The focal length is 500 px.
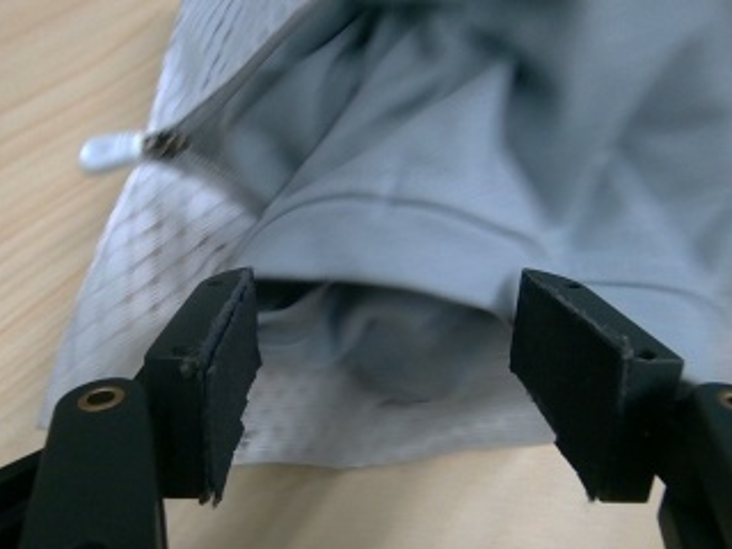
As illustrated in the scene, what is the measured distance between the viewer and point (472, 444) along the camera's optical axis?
0.154 meters

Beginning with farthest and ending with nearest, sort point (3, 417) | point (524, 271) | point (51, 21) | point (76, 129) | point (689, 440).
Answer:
1. point (51, 21)
2. point (76, 129)
3. point (3, 417)
4. point (524, 271)
5. point (689, 440)

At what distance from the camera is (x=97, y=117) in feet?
0.640

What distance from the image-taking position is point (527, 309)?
9.6 cm

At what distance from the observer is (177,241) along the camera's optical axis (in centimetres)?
16.9

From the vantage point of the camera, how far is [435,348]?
0.397 feet

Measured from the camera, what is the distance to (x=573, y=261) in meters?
0.122

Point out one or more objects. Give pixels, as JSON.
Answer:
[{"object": "grey garment", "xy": [497, 172]}, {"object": "mesh", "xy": [168, 250]}]

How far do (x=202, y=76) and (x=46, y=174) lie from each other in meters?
0.071

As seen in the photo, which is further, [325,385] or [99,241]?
[99,241]

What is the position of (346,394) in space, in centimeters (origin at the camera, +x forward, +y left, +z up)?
(14.3, 0.6, -3.5)

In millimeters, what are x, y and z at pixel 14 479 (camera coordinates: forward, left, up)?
(59, 44, -26)

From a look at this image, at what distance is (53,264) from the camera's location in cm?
16.3

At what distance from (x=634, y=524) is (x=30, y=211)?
0.224 m

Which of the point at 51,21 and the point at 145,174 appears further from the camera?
the point at 51,21

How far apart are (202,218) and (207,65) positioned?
0.237 feet

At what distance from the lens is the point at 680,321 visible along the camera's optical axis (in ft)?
0.389

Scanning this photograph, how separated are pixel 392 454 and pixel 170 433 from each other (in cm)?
9.4
